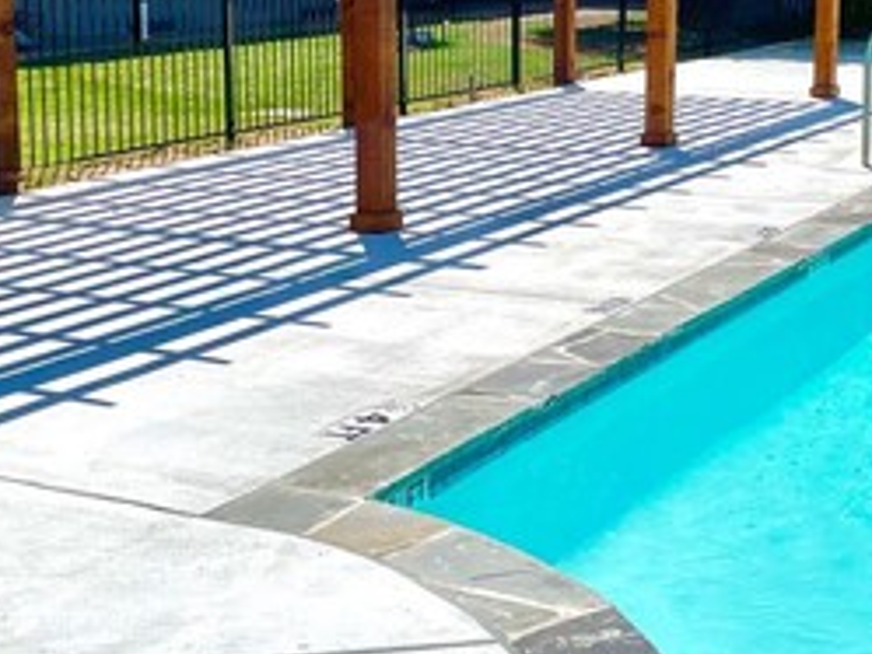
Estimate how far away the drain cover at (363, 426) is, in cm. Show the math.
Opposite edges: (329, 437), (395, 410)
Real size ≈ 24.3 cm
Apparent size = √((395 - 329)² + (437 - 410)²) = 71 px
Focal length ≈ 1730 px
Depth = focal length · real size / apparent size = 1730 · 24.3 / 71 = 592.1 cm
